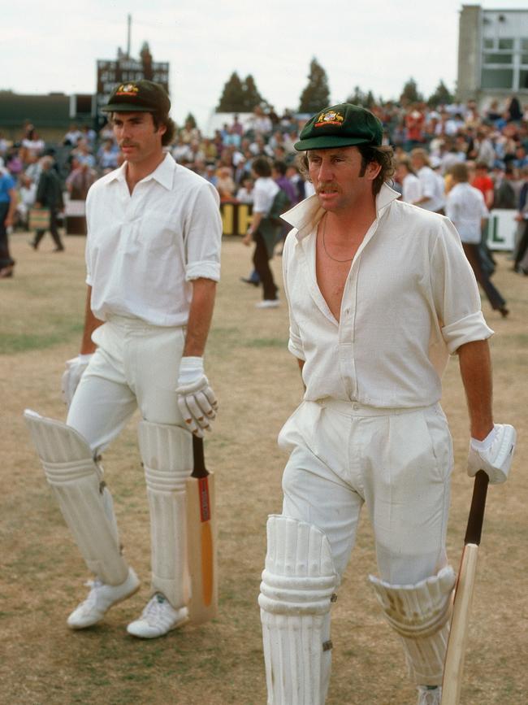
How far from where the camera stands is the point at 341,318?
3.46 metres

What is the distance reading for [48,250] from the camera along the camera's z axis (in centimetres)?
2362

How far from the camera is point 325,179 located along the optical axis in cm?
346

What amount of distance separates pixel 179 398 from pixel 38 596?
122 cm

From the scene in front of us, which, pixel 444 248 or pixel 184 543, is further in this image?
pixel 184 543

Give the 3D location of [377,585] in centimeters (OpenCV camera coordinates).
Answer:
(36, 74, 355)

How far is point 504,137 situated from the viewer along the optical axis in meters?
29.8

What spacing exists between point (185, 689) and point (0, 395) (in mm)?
5401

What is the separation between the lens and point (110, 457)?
733cm

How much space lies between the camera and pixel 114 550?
4.69m

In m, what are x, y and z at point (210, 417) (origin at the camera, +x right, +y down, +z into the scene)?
(-0.22, 0.26, 4.55)

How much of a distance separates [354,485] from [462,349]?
1.77 feet

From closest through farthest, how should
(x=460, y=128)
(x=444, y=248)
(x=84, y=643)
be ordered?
1. (x=444, y=248)
2. (x=84, y=643)
3. (x=460, y=128)

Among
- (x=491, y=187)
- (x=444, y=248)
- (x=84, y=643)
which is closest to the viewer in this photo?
(x=444, y=248)

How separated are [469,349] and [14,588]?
8.63 feet

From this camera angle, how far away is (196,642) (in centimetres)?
458

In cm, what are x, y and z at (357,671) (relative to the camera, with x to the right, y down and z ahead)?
(36, 122, 430)

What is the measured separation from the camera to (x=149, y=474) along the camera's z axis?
470cm

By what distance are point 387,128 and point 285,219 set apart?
33470 mm

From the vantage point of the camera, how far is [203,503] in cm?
465

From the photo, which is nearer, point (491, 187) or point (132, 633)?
point (132, 633)

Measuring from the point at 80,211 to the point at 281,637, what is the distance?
2540 centimetres

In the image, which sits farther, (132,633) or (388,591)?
(132,633)
